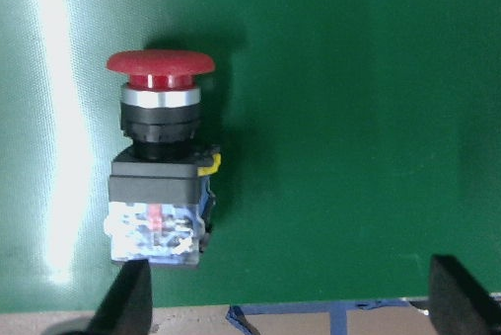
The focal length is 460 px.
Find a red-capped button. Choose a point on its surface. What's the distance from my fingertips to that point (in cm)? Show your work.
Where the fingertips would meet: pixel (287, 267), depth ~ 16.0 cm
Red-capped button: pixel (154, 69), depth ~ 16.1 cm
Forward = object depth - fingertip depth = 16.1 - 16.0 = 0.1 cm
Right of the fingertips ~ -4.6 cm
Down from the fingertips ~ -6.9 cm
Distance = sqrt(forward**2 + right**2 + down**2) = sqrt(0.1**2 + (-4.6)**2 + (-6.9)**2) = 8.3 cm
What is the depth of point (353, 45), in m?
0.184
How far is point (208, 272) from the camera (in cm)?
19.9
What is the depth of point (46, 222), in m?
0.201
